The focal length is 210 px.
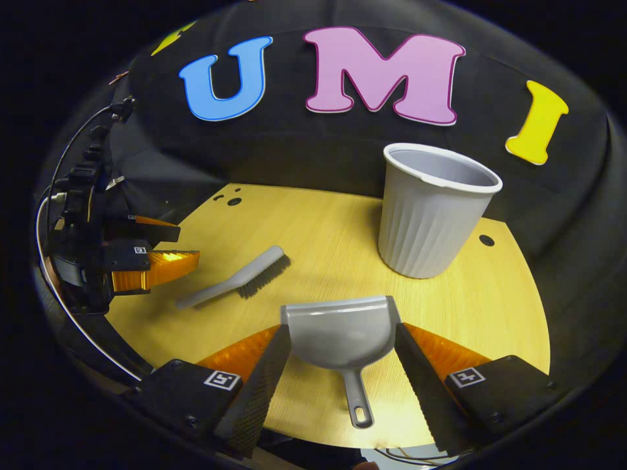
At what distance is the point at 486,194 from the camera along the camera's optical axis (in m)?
0.187

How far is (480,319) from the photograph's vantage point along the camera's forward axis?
25.9 centimetres

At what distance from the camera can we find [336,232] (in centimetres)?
48.2

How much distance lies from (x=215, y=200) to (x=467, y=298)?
771mm

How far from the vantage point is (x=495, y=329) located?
0.231m

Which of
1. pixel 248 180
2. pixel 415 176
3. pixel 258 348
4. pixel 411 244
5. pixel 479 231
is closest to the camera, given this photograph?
pixel 258 348

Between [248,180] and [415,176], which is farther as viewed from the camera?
[248,180]

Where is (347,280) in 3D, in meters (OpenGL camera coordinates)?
(0.064, -0.097, -0.381)

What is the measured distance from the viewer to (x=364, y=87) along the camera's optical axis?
305 millimetres

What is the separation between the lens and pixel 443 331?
0.862 ft

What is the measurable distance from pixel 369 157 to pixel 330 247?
25.5cm

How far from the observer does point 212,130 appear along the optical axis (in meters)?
0.493

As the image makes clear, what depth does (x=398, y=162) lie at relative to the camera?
0.769ft

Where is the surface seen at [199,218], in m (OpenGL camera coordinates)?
(-0.358, 0.060, -0.582)

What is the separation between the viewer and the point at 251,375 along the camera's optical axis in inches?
3.02

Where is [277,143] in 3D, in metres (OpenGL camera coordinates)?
(-0.098, 0.267, -0.491)

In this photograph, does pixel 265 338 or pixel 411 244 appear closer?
pixel 265 338

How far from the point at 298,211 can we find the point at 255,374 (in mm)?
495

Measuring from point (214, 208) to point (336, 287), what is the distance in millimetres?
478

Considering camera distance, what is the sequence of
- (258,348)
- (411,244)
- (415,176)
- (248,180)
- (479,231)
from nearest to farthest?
(258,348)
(415,176)
(411,244)
(479,231)
(248,180)

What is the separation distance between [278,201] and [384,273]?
1.228 feet

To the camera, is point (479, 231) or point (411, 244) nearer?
point (411, 244)

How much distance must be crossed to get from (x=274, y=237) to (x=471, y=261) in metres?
0.462
